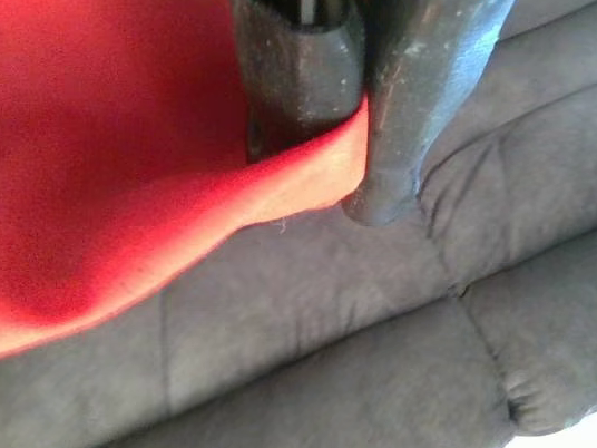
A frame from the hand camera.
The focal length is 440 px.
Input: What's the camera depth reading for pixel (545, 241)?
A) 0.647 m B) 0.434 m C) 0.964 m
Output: A
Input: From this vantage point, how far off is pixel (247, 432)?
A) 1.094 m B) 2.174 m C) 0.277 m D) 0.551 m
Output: D
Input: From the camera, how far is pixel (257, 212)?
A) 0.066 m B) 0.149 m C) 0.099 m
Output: A
